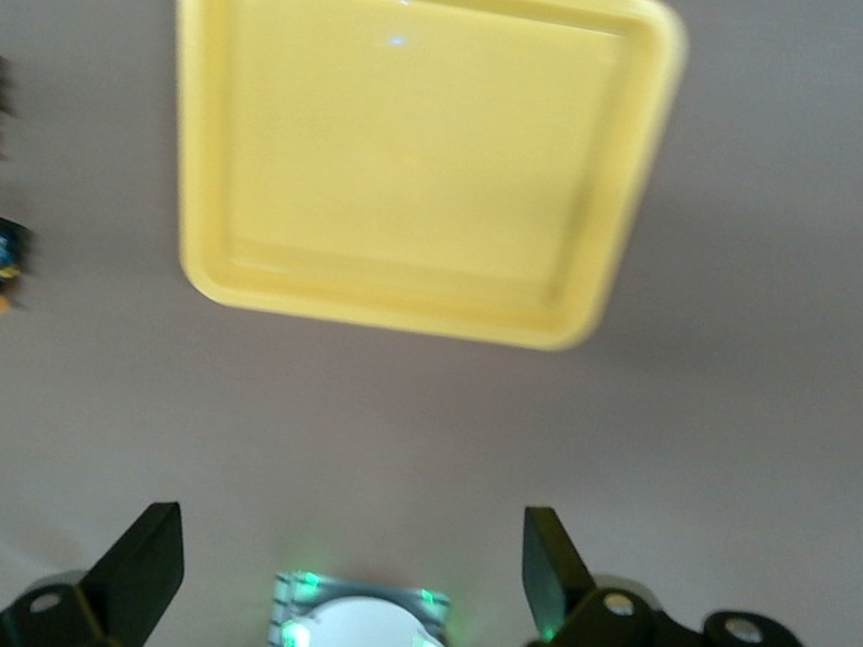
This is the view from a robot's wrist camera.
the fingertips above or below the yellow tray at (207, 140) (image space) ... Below.
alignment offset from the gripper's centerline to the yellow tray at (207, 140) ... Left 12.5cm and up 15.1cm.
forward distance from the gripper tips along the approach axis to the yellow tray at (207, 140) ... 27.8cm.
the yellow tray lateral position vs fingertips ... Left 12.5cm.
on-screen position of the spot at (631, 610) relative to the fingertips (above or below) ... Below.
